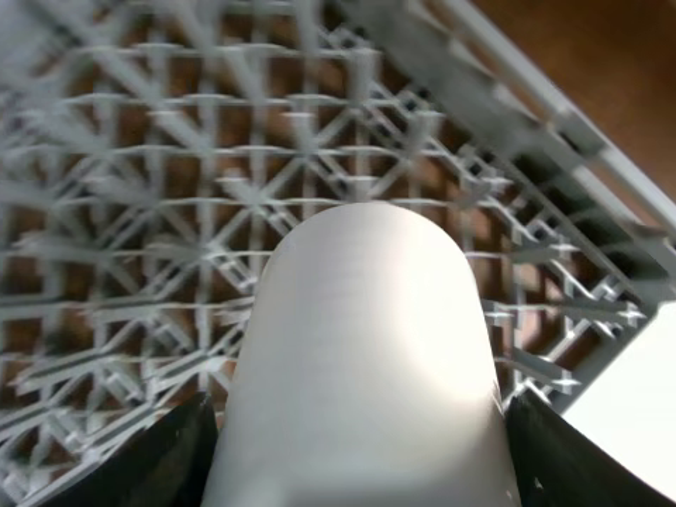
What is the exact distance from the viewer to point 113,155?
1.139 feet

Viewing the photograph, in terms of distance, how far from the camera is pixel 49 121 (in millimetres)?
350

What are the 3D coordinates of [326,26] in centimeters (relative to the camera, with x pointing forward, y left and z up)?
(34.9, 0.9, 17.4)

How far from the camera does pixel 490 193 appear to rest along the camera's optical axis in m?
0.339

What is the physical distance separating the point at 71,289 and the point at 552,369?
1.161 feet

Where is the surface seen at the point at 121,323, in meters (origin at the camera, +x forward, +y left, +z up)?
(0.339, 0.157, -0.051)

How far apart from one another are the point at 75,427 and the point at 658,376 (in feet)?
1.421

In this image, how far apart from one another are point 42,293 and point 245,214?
0.529 ft

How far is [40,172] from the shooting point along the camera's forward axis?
1.148 feet

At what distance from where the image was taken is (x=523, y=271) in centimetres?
33.6

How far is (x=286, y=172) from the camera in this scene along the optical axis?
34.3 cm

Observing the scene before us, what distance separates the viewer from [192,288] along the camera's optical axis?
0.337 meters

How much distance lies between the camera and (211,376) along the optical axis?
33.6cm

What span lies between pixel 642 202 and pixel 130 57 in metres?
0.371

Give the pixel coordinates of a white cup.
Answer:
(364, 324)
